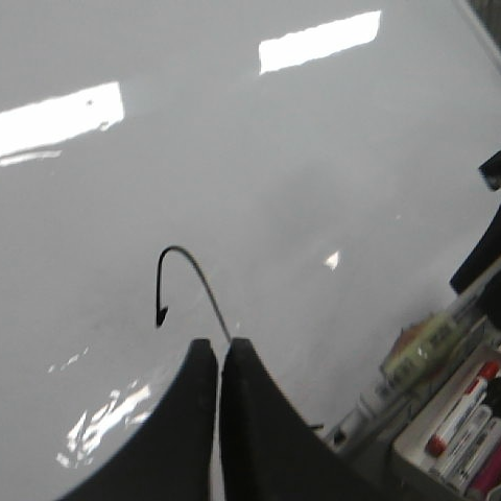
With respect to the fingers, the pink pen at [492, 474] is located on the right.
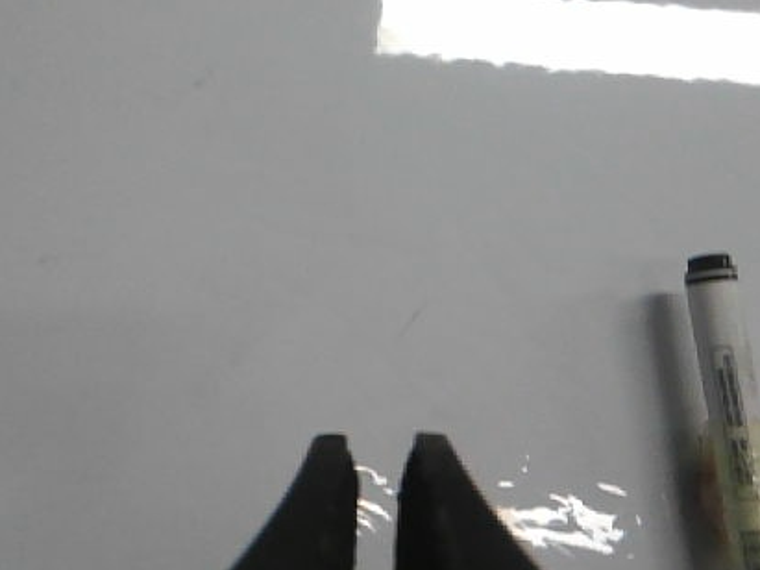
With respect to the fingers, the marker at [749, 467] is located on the right.
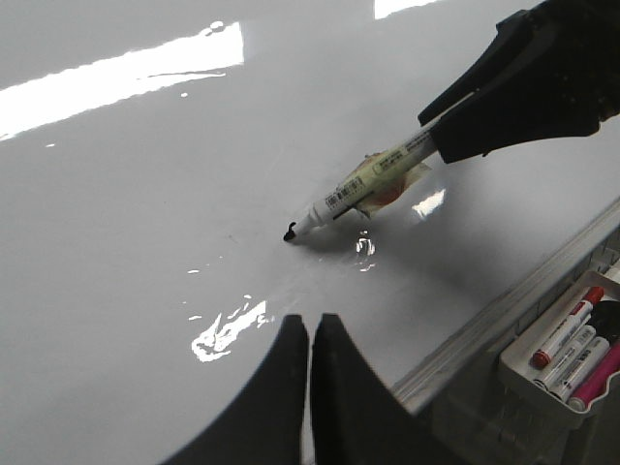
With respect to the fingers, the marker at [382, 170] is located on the right.
